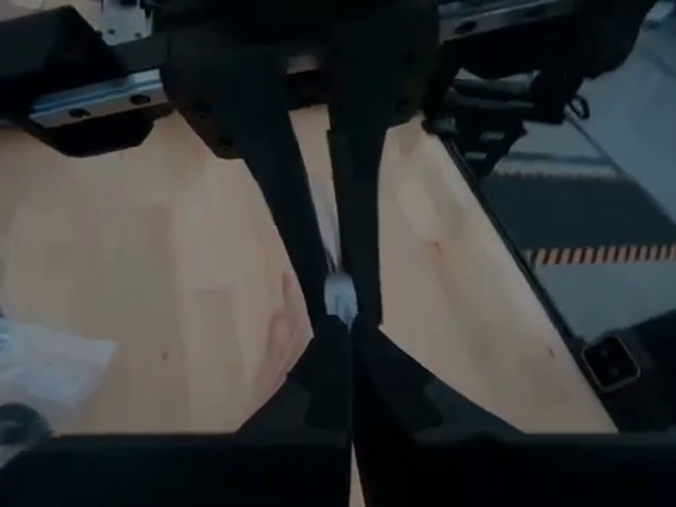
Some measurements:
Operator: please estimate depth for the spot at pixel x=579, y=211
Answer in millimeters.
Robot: Approx. 2032 mm.
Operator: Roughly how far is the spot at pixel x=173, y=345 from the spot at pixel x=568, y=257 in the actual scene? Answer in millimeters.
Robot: Approx. 1771 mm.
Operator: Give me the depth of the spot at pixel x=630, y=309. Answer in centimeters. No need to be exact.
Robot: Approx. 173 cm.
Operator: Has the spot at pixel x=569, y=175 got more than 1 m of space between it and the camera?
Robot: Yes.
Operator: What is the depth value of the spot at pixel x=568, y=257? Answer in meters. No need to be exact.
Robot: Approx. 1.80 m.
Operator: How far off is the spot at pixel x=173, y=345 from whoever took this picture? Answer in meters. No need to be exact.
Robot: Approx. 0.34 m.
